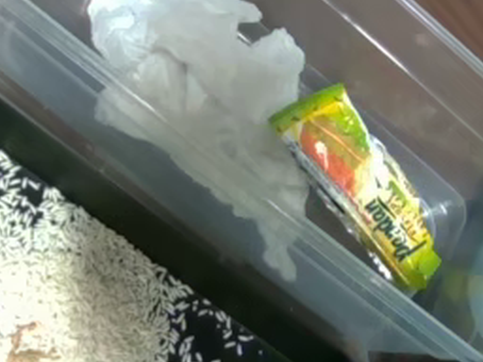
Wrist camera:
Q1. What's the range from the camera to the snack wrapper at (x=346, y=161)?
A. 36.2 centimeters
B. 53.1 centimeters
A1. A. 36.2 centimeters

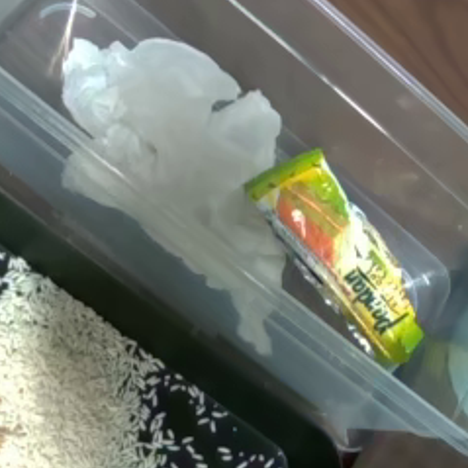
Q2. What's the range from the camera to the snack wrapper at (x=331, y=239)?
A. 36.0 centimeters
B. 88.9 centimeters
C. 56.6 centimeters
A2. A. 36.0 centimeters

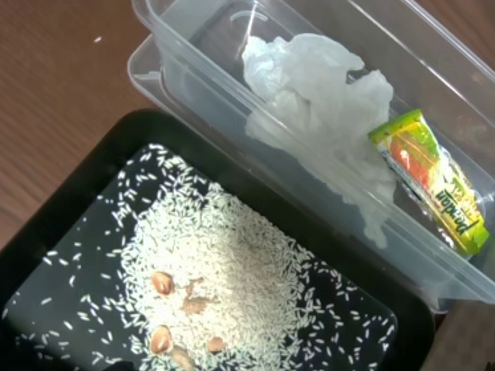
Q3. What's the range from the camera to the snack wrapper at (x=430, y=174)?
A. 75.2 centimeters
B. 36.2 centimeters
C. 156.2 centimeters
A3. B. 36.2 centimeters

